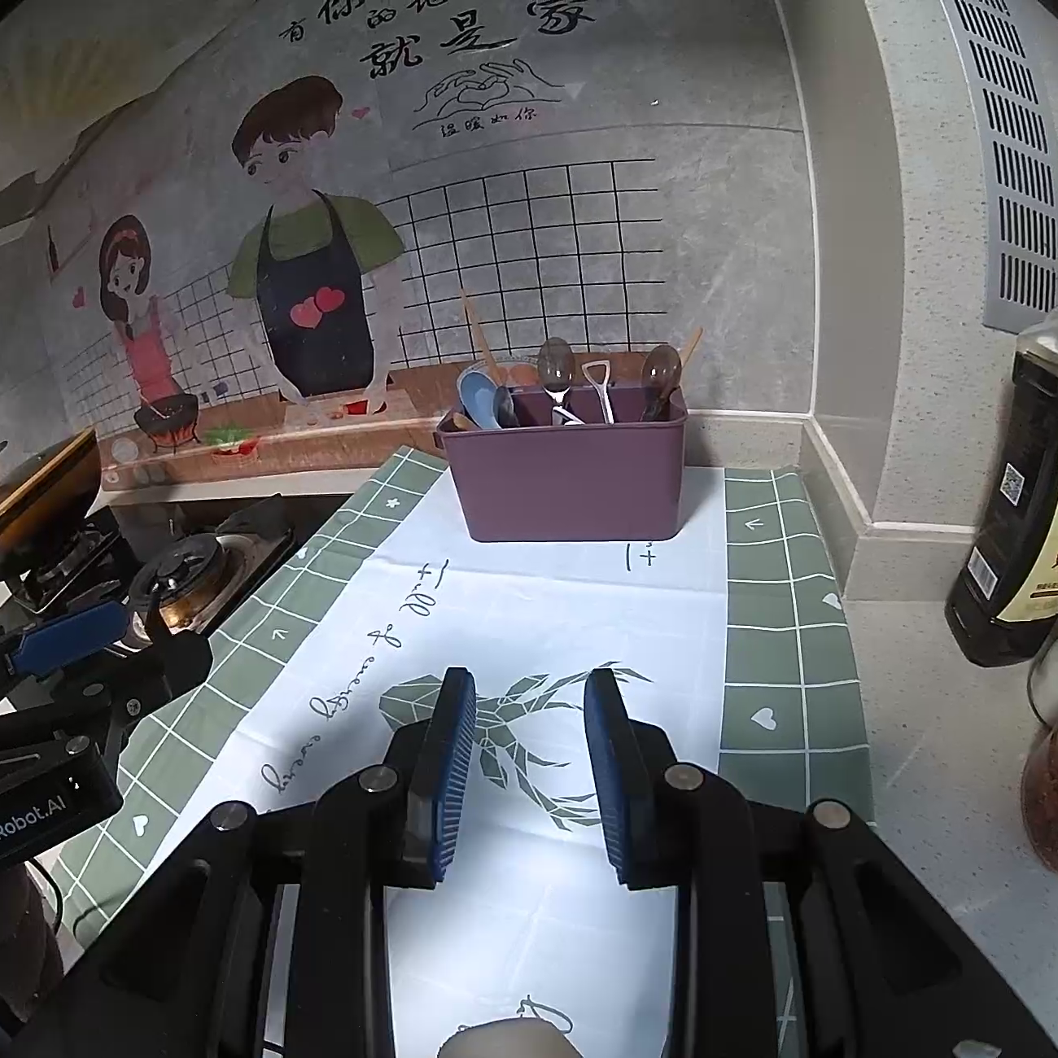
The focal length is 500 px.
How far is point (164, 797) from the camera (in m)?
0.236
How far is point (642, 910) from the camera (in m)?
0.178
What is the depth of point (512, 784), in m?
0.246
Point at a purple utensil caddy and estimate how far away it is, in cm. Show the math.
Location: (596, 479)
Endpoints: (450, 464), (683, 462)
Size in the image = √((683 − 450)² + (464 − 462)²) = 233 px
Actual size ≈ 18.0 cm
Distance from the camera = focal length × actual size / size in the image = 500 × 18.0 / 233 = 38.6 cm
